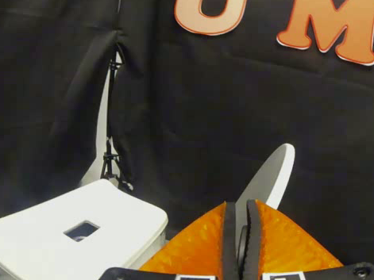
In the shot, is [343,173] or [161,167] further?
[161,167]

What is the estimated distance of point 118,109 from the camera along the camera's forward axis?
3.998ft

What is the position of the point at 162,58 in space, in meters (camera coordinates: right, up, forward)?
(-0.107, 0.378, 1.002)

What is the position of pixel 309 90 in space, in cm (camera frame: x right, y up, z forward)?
(42.0, 19.0, 79.6)

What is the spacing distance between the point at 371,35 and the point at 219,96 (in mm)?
626

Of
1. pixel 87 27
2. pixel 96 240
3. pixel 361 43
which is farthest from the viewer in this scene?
pixel 87 27

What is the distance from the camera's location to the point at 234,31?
83.8cm

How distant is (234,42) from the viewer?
0.852 m

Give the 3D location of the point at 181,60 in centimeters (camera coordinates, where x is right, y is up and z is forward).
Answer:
(-2.9, 35.6, 97.2)

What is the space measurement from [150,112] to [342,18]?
0.916 meters

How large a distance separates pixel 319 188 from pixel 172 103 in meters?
0.709

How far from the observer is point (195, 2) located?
85.8cm

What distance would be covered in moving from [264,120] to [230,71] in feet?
0.789

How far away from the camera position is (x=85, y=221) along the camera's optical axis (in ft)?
1.594

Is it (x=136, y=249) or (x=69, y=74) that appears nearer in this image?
(x=136, y=249)

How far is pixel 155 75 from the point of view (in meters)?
1.064

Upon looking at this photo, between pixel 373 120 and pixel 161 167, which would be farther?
pixel 161 167

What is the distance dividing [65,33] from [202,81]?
582 millimetres

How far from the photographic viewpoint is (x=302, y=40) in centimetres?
74.7

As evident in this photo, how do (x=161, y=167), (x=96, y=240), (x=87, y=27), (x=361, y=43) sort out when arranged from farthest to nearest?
(x=161, y=167) → (x=87, y=27) → (x=361, y=43) → (x=96, y=240)

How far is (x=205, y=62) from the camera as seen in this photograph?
0.924 meters

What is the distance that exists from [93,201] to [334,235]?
0.970 m

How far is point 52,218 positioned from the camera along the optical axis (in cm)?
44.4
